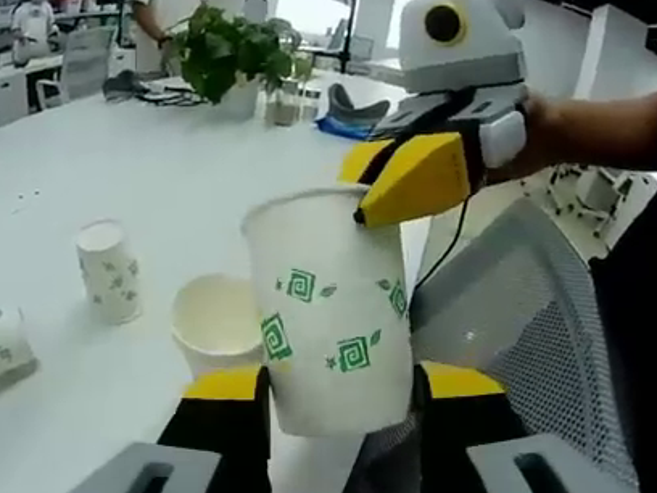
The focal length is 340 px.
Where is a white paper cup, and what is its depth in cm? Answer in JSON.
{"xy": [327, 313], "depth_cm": 10.4}
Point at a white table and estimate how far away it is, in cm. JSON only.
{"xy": [137, 168], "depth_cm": 55.1}
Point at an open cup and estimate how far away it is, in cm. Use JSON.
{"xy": [213, 321], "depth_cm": 20.8}
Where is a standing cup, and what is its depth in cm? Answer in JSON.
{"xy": [110, 269], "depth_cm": 25.1}
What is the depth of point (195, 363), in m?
0.177
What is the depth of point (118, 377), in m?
0.222
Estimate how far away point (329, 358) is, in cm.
9.9
